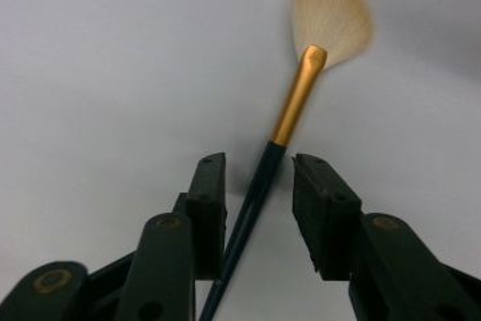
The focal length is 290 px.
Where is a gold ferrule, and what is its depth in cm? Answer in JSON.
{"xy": [311, 62], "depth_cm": 9.7}
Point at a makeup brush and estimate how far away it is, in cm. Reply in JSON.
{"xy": [332, 22], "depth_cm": 9.6}
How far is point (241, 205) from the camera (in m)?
0.116
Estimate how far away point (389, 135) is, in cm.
10.4
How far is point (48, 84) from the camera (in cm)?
11.0
